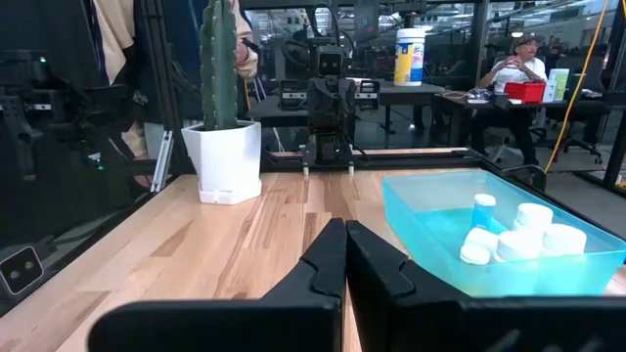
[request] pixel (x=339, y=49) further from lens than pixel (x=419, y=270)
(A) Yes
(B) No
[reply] A
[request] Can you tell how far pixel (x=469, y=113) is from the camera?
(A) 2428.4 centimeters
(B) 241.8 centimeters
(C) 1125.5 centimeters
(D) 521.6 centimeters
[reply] B
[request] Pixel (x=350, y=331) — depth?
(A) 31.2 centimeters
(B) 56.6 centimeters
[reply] A
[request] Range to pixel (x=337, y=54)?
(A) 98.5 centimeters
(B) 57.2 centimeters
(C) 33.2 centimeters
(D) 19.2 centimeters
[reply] B
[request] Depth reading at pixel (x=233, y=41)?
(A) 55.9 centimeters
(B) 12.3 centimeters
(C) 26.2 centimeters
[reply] A
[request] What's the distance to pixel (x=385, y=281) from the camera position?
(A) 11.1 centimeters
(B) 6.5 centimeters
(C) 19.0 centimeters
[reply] B
